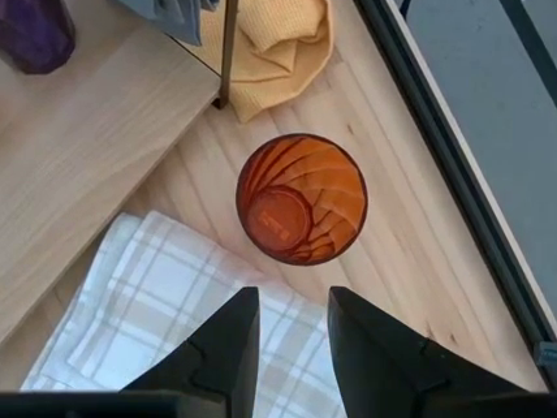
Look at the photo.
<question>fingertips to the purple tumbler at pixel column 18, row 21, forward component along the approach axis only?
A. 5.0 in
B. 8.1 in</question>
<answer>B</answer>
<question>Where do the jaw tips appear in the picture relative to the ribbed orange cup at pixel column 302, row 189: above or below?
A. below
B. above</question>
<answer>A</answer>
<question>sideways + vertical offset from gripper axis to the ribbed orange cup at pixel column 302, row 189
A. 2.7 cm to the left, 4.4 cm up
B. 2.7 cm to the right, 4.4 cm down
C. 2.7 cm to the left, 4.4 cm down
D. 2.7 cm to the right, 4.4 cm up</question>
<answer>B</answer>
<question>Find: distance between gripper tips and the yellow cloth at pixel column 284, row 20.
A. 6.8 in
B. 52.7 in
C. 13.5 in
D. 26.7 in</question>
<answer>C</answer>
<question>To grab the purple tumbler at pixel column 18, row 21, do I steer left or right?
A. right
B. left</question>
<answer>B</answer>
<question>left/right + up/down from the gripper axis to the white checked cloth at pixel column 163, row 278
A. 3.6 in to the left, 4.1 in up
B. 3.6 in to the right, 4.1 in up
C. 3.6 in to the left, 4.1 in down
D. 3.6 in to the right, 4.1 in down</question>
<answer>C</answer>
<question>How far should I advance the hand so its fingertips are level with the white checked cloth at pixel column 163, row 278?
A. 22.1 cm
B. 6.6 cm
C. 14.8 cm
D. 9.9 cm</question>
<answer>A</answer>
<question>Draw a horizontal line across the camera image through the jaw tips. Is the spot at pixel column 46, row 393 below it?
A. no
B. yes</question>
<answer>B</answer>
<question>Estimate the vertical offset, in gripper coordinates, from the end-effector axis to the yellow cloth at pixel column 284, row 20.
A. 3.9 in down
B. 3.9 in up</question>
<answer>B</answer>
